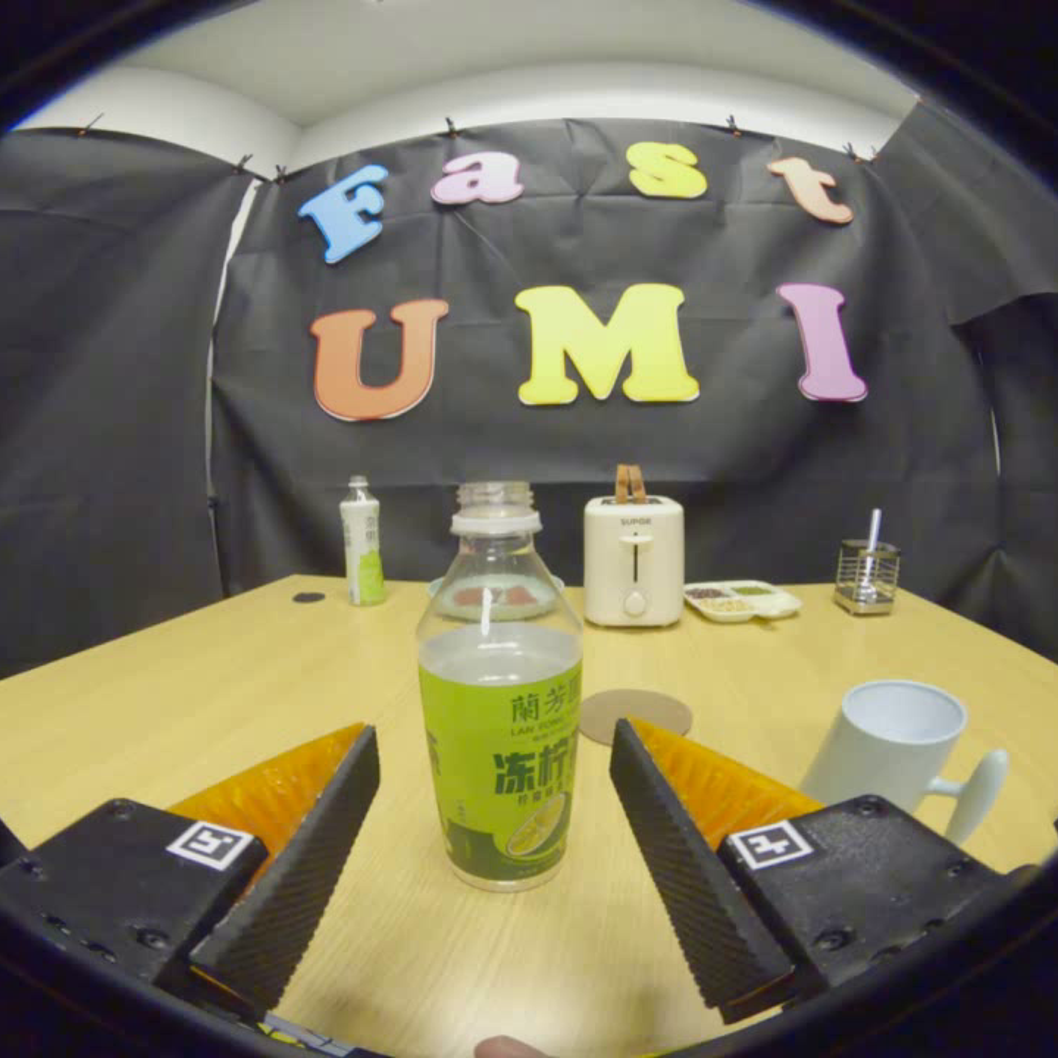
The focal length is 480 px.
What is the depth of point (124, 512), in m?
0.725
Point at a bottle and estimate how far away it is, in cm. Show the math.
Location: (498, 629)
Endpoints: (420, 686), (579, 686)
Span in pixels = 579 - 420 = 159 px
Real span ≈ 5.5 cm
Depth = focal length · real span / span in pixels = 480 · 5.5 / 159 = 16.6 cm
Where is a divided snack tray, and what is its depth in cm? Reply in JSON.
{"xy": [733, 600], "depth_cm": 61.6}
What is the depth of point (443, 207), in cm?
81.0
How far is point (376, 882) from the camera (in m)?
0.169
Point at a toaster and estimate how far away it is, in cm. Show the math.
Location: (629, 534)
Endpoints: (584, 560), (684, 560)
Span in pixels = 684 - 584 = 100 px
Real span ≈ 12.5 cm
Depth = focal length · real span / span in pixels = 480 · 12.5 / 100 = 60.0 cm
